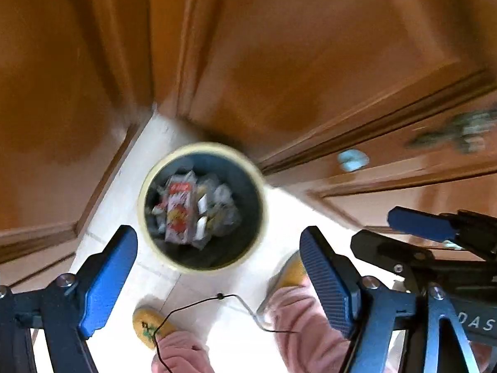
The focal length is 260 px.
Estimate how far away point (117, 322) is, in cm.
55.5
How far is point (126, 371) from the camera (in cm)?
52.8
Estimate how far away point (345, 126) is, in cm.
27.8
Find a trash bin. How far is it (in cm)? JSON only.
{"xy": [203, 158], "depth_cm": 50.2}
